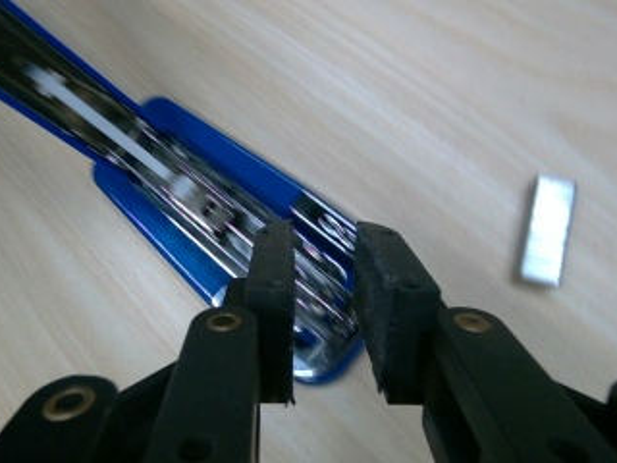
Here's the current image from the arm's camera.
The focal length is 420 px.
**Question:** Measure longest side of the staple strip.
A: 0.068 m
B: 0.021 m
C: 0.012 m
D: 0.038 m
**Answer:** D

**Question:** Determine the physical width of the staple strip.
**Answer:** 0.014 m

